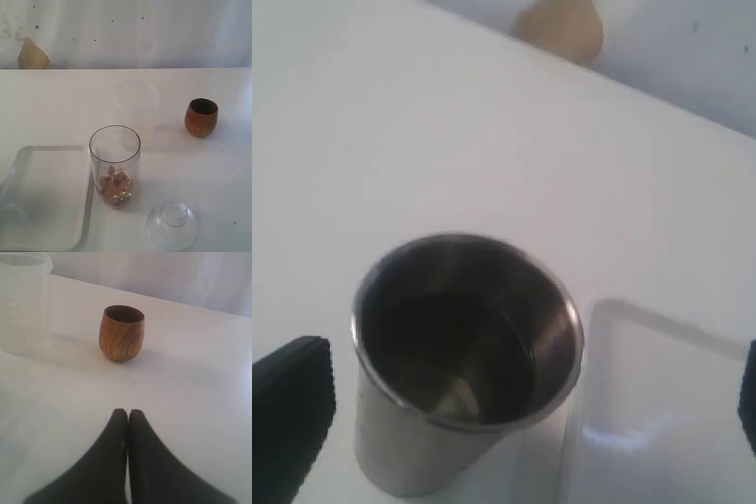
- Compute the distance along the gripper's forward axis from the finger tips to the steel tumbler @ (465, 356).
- 12.3 centimetres
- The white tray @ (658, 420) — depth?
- 33.6 centimetres
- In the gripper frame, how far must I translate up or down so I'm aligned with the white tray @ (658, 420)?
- 16.2 centimetres down
